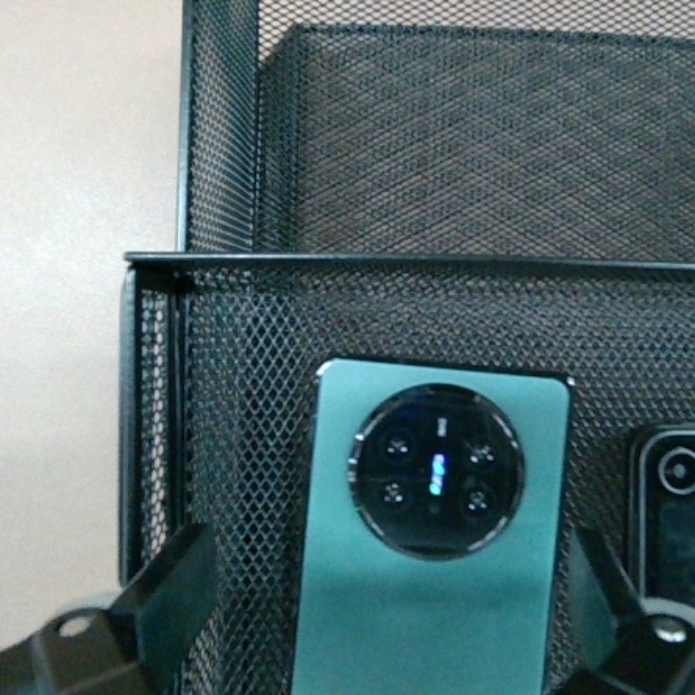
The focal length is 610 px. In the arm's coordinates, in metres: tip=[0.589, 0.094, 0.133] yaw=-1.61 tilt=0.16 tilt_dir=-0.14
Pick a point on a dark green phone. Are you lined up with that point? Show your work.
Dark green phone: pixel (431, 545)
Where the gripper would land: (398, 542)
Offset right in the picture ≈ 0.009 m
Offset up in the picture ≈ -0.002 m
Picture right, in the arm's axes = (cos(yaw), sin(yaw)) = (cos(-1.61), sin(-1.61)) = (-0.039, -0.999)
Picture up, in the arm's axes = (-sin(yaw), cos(yaw)) = (0.999, -0.039)
Move = offset right * picture right + offset up * picture up = 0.009 * (-0.039, -0.999) + (-0.002) * (0.999, -0.039) = (-0.002, -0.009) m
Target = tip + move = (0.589, 0.094) + (-0.002, -0.009) = (0.587, 0.085) m
Distance to move = sqrt((-0.002)^2 + (-0.009)^2) = 0.009 m
Lined up (within 0.02 m)? 0.009 < 0.02, so yes
